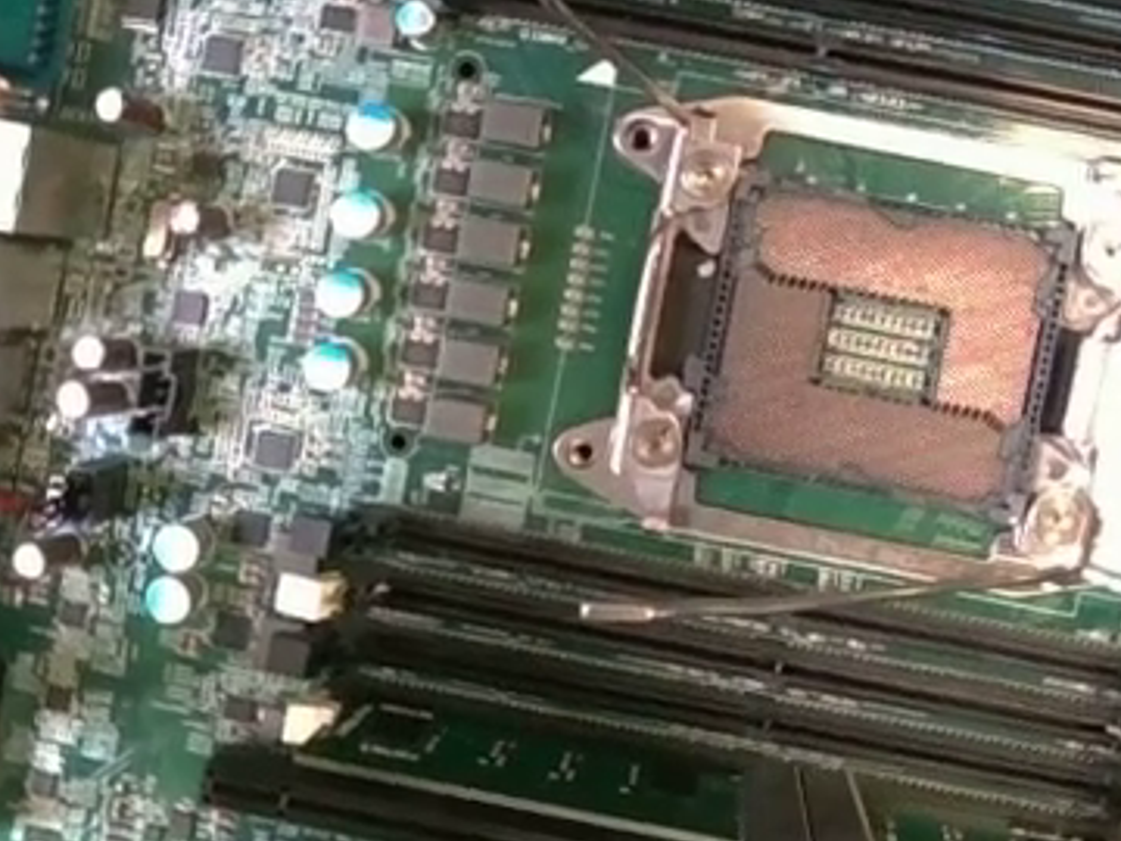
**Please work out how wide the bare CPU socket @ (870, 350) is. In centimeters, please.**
5.9 cm

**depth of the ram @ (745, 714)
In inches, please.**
8.4 in

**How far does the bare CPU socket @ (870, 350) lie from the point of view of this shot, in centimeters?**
21.4 cm

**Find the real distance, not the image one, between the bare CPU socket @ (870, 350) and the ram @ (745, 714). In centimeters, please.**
6.7 cm

